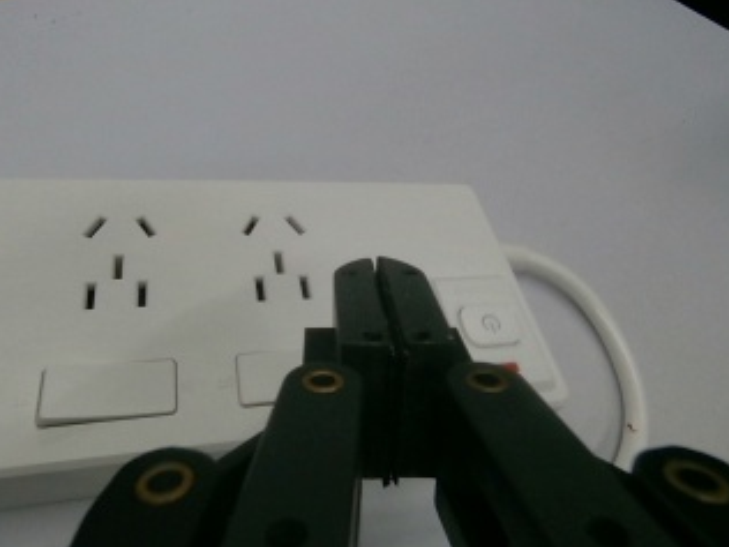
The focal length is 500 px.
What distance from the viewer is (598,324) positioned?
18.9 cm

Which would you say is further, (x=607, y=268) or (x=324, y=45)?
(x=324, y=45)

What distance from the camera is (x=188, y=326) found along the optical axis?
0.12 m

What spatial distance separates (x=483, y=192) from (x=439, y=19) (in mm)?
153

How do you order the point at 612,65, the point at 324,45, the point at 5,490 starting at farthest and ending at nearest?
the point at 612,65 → the point at 324,45 → the point at 5,490

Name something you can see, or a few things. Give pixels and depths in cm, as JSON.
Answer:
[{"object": "power strip", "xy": [121, 331], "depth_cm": 11.9}]

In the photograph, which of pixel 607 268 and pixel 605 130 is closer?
pixel 607 268

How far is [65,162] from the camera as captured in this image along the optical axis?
176 mm

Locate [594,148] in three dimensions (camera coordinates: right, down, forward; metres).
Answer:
(0.118, -0.065, 0.270)

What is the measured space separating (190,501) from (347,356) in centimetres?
3.3

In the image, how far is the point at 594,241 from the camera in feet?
0.74

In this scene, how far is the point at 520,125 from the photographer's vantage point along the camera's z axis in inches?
10.46

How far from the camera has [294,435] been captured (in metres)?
0.06

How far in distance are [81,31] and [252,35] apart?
0.08 metres

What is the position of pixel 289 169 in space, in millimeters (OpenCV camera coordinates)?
(-31, -42, 203)

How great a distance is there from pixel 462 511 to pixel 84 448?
7.9 centimetres

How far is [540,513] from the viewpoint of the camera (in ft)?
0.17

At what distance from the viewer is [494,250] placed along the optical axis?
6.67 inches
